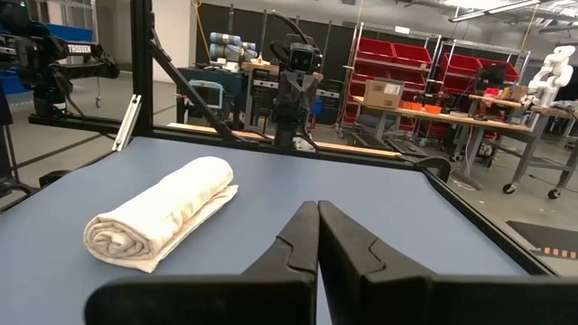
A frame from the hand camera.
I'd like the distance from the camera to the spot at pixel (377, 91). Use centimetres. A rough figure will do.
264
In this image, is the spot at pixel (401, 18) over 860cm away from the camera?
No.
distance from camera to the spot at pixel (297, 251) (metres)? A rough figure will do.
0.07
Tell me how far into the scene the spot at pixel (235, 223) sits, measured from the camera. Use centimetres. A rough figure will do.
42
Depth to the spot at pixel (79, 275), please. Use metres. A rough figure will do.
0.30
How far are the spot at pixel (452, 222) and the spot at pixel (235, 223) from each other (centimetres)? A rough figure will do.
37
